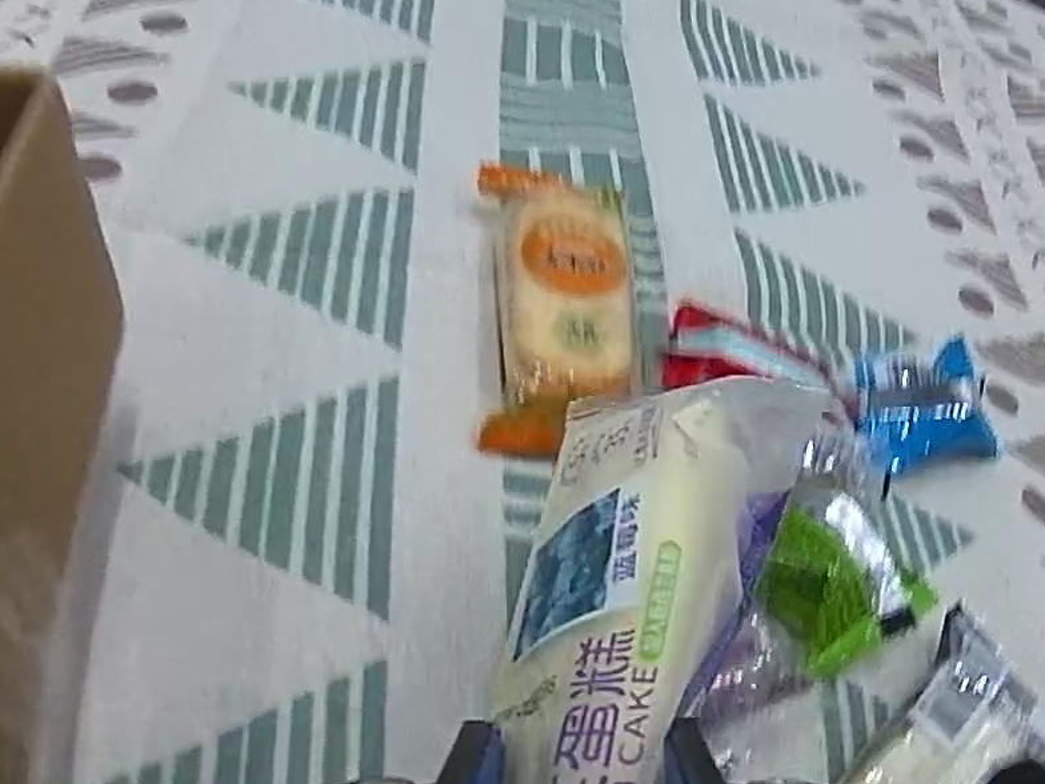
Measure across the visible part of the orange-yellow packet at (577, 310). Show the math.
True size ≈ 3.8 cm
Endpoints: (499, 311), (631, 310)
Apparent size = √((631 − 499)² + (311 − 310)²) = 132 px
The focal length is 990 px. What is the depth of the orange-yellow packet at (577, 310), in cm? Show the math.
Depth = focal length × true size / apparent size = 990 × 3.8 / 132 = 28.5 cm
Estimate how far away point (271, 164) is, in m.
0.302
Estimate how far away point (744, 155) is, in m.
0.377
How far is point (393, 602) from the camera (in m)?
0.236
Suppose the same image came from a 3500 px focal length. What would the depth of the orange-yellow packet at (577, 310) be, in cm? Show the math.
Depth = focal length × true size / apparent size = 3500 × 3.8 / 132 = 100.8 cm
